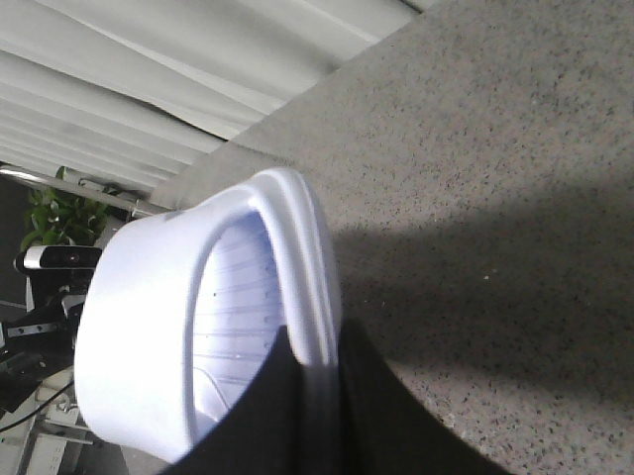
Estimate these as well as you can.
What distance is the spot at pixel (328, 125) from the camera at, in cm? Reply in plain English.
Depth: 58 cm.
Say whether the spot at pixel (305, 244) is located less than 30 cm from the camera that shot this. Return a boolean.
True
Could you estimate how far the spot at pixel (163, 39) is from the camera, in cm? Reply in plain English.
I'd estimate 62 cm.
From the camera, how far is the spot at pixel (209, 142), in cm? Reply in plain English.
Estimated at 102 cm.
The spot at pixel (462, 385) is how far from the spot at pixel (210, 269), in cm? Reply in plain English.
Roughly 18 cm.
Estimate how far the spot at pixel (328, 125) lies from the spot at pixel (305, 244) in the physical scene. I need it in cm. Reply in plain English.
~48 cm
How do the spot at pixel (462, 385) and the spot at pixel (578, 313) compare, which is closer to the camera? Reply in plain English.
It looks like the spot at pixel (578, 313) is nearer.
